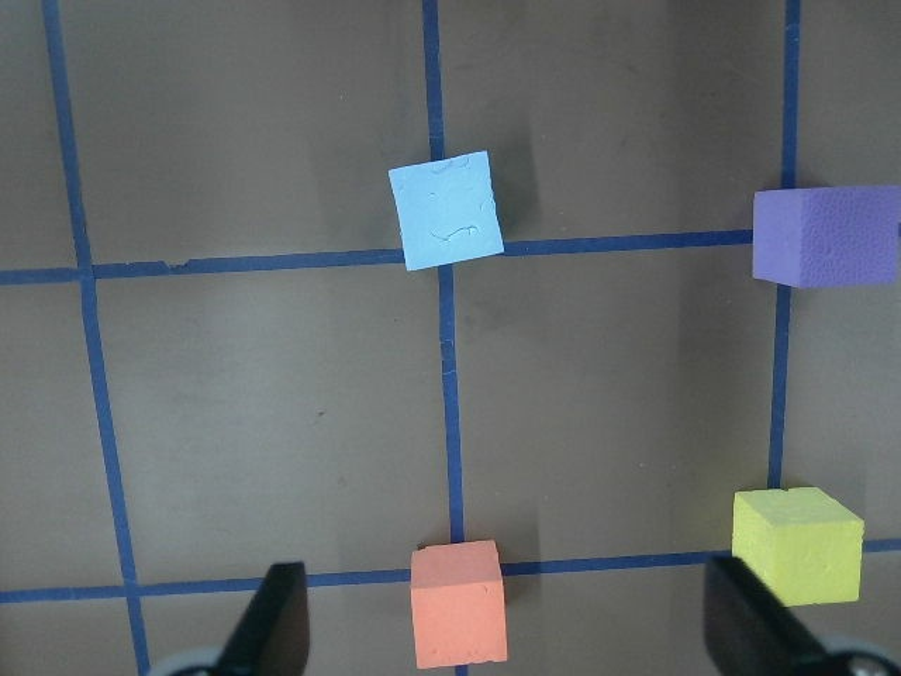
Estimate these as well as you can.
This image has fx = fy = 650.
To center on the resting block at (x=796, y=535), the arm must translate right.
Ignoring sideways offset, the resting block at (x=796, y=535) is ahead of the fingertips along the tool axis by 10.3 inches.
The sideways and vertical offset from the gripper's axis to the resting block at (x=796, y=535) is 8.4 inches right and 4.0 inches down.
